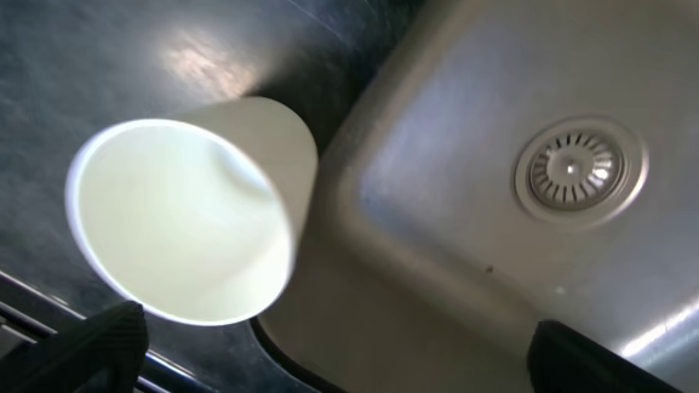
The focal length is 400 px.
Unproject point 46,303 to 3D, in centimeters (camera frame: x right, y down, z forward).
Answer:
(-22.0, 7.8, 28.0)

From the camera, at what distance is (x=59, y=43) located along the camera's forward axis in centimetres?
19.5

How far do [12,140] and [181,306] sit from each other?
17.5 centimetres

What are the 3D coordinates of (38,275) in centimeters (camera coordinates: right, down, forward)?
(-21.8, 5.6, 26.9)

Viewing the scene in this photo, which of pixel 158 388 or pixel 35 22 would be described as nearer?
pixel 35 22

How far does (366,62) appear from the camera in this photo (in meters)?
0.186

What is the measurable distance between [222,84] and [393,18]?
0.088m

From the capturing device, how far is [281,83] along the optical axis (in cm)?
19.2

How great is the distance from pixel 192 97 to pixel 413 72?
0.112 meters

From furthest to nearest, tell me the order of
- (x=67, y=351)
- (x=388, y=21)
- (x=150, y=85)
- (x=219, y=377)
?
1. (x=219, y=377)
2. (x=150, y=85)
3. (x=388, y=21)
4. (x=67, y=351)

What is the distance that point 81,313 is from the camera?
0.282 meters

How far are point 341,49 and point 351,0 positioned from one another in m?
0.021

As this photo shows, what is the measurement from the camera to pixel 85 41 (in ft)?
0.636

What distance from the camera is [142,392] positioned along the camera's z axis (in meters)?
0.304

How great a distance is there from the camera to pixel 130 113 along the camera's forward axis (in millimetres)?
208

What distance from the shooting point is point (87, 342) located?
2.97 inches

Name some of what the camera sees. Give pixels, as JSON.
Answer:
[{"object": "white cup", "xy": [182, 220]}, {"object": "round drain", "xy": [577, 164]}]

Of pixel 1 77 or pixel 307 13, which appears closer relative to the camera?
pixel 307 13
